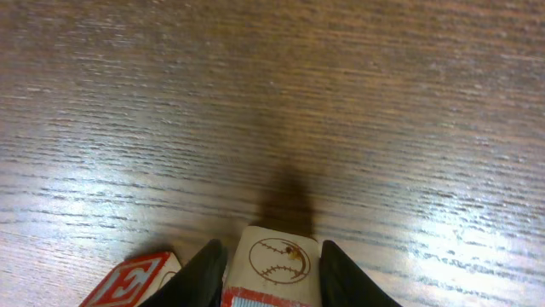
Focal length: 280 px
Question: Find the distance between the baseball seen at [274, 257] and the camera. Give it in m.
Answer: 0.090

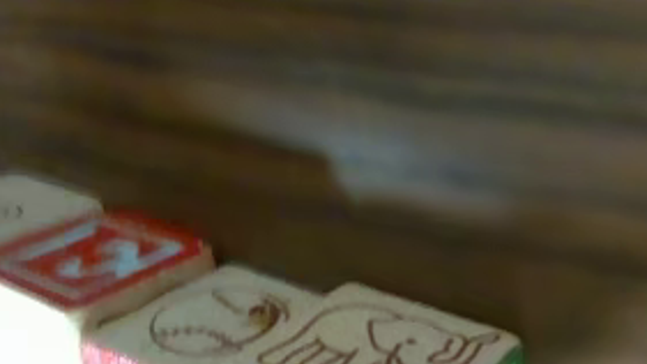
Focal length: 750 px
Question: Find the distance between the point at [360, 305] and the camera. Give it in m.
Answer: 0.115

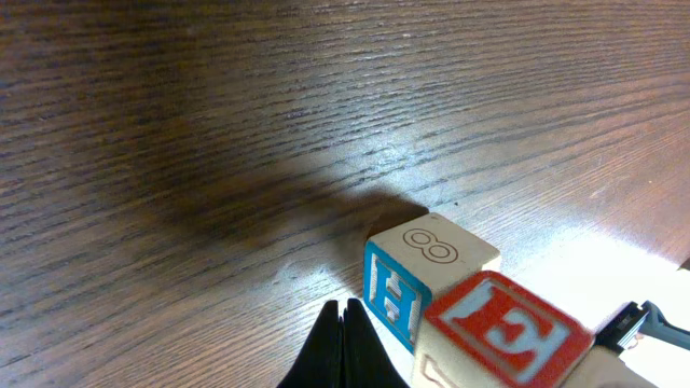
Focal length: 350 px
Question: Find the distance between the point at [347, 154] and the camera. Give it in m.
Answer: 0.101

